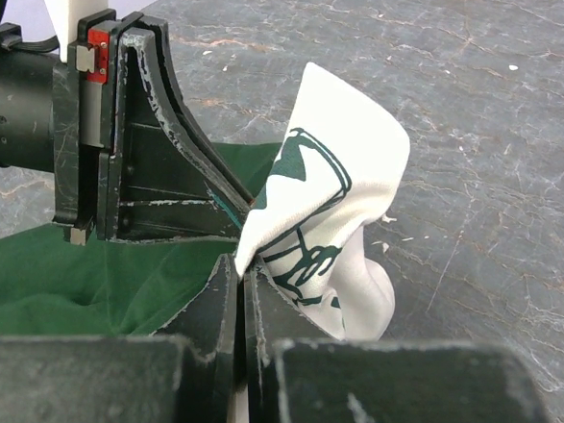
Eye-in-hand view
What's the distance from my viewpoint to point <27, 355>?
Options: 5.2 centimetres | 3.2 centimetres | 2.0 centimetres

3.2 centimetres

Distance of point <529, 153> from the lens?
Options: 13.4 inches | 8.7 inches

13.4 inches

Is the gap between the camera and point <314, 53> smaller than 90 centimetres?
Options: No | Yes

Yes

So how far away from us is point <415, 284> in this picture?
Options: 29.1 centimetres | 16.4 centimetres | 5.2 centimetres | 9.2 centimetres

29.1 centimetres

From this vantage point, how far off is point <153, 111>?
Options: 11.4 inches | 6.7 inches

6.7 inches

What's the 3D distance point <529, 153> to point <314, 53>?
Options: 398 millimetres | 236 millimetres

236 millimetres

